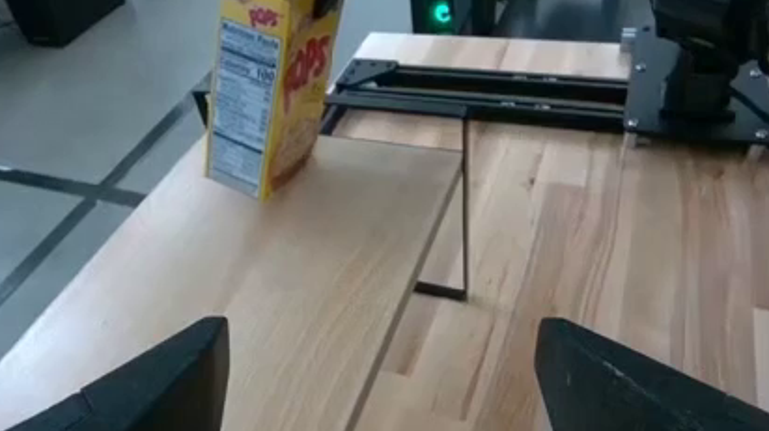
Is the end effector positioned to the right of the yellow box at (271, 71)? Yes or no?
yes
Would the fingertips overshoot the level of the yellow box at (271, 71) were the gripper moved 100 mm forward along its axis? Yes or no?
no
